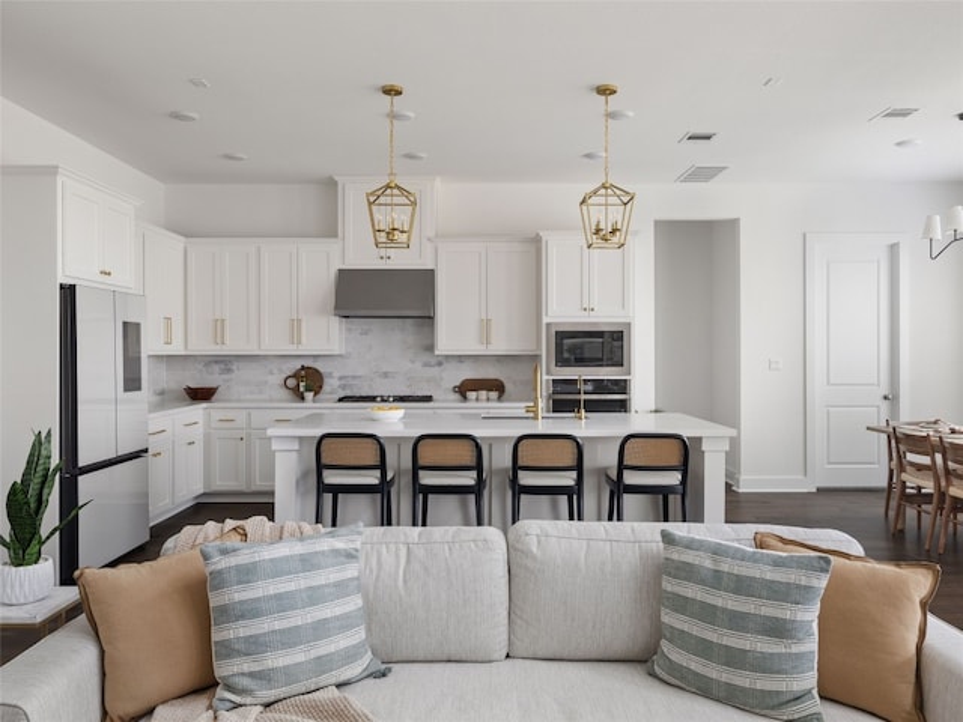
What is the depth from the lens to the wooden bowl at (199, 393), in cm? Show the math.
Edge pixels: (183, 390), (218, 390)
True size across the view ≈ 32.4 cm
Size in pixels = 218 − 183 = 35 px
Focal length ≈ 700 px
Distance from the camera = focal length × true size / size in pixels = 700 × 32.4 / 35 = 648.0 cm
